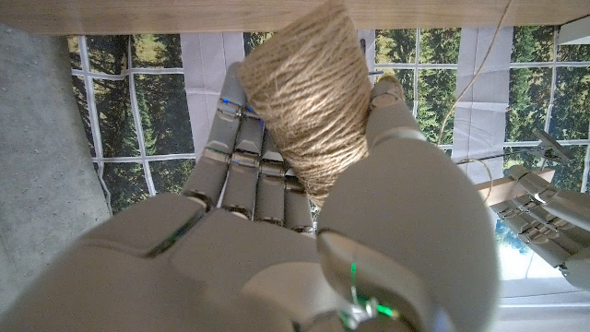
What's the camera's distance to the spot at [425, 97] (cm)? Answer in JSON.
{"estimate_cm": 55.6}

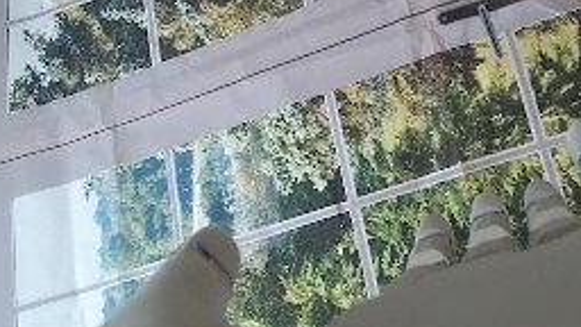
What's the camera's distance to the spot at [287, 57] (cm)? Answer in JSON.
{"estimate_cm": 57.8}

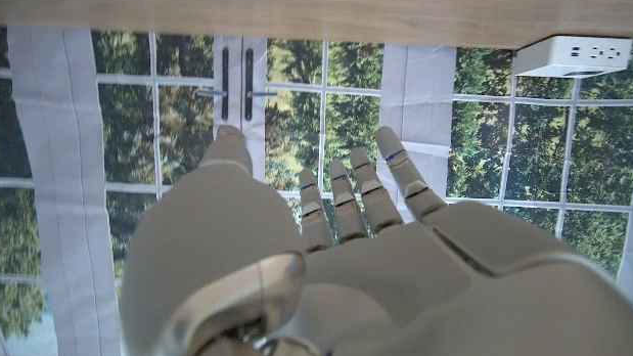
What's the camera's distance to the spot at [156, 28] (cm)? Answer in JSON.
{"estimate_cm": 41.7}

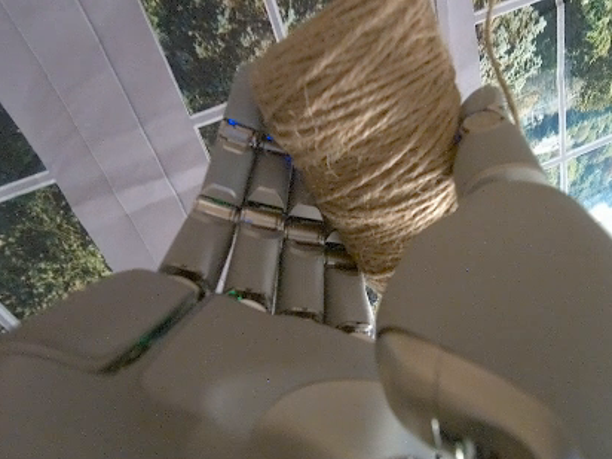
What's the camera's distance to the spot at [109, 104] (cm)? Answer in JSON.
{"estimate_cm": 36.5}

